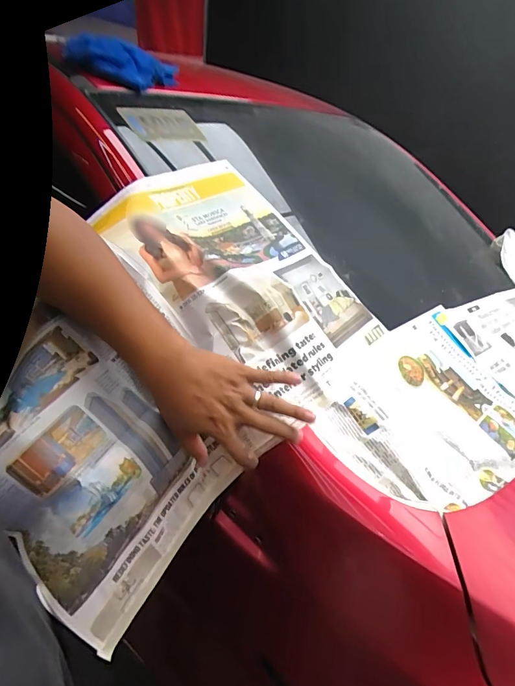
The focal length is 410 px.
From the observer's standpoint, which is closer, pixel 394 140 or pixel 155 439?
pixel 155 439

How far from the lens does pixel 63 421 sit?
1.401ft

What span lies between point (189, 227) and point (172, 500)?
0.384 m

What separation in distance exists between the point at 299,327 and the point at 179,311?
0.546 ft

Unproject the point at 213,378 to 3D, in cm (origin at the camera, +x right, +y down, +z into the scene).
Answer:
(-4.9, 4.0, 45.7)

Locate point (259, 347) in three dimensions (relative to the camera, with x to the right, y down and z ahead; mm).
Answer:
(3, 6, 539)

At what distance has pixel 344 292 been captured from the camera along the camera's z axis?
26.06 inches

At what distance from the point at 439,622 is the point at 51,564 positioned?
0.412m

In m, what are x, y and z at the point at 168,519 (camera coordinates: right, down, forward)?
(-0.108, 0.215, 0.497)

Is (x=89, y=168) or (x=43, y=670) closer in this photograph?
(x=43, y=670)

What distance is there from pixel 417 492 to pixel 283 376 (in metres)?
0.228

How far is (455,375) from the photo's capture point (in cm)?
67.6

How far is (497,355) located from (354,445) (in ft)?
1.431

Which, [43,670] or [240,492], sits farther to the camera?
[240,492]

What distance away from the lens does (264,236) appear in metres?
0.670

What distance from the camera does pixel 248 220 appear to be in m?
0.681

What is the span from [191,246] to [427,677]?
1.862ft

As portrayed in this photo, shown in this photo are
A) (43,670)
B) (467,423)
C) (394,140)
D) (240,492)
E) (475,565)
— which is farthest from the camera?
(394,140)

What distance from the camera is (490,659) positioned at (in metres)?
0.415

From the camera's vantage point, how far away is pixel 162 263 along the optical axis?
20.96 inches

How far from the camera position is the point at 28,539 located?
1.353ft

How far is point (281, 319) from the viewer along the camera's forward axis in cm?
55.1

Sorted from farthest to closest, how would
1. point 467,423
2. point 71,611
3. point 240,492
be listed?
point 467,423 > point 240,492 > point 71,611
